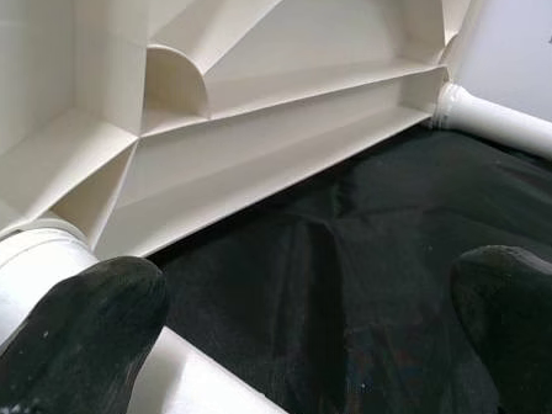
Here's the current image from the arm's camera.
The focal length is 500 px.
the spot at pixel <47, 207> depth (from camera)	15.4 cm
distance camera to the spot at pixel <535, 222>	36.2 cm
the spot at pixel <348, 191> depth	35.4 cm
